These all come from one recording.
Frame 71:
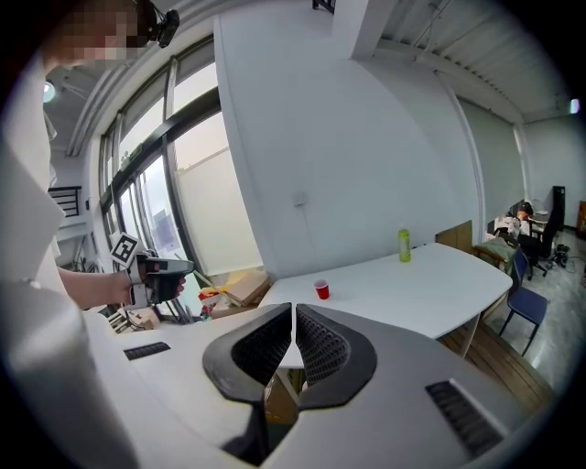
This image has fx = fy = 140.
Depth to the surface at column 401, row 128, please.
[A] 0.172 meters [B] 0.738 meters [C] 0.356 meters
B
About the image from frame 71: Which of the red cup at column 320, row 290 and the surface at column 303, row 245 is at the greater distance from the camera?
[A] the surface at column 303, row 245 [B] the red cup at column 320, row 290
A
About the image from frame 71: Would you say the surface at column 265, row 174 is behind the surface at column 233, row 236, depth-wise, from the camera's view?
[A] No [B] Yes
A
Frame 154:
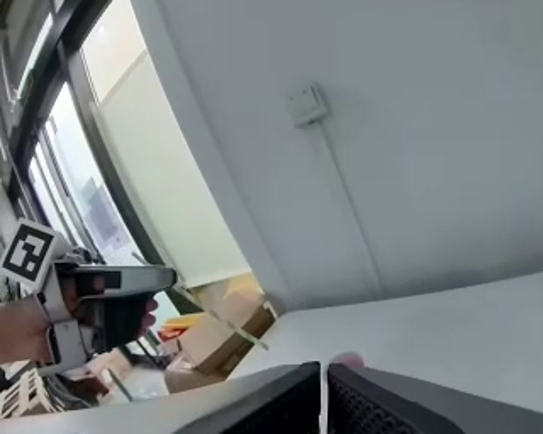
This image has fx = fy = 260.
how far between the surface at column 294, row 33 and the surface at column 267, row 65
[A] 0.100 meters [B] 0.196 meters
A
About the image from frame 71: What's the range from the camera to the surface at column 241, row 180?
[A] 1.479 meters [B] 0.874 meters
B
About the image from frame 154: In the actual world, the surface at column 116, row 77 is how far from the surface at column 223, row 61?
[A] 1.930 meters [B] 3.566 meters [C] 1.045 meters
C
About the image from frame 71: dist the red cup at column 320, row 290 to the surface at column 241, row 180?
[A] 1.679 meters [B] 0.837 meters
B
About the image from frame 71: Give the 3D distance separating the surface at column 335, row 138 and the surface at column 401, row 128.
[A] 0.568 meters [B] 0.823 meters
A
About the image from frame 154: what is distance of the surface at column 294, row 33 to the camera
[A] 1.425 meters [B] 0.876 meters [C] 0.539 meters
C
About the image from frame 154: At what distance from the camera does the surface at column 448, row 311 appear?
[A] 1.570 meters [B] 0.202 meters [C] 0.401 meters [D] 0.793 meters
C
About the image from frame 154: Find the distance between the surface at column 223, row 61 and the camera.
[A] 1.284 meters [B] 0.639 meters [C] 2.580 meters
B
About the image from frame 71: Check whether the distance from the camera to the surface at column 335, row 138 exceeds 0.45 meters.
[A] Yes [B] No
A
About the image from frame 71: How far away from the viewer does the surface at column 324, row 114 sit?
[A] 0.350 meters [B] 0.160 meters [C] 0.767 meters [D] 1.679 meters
C
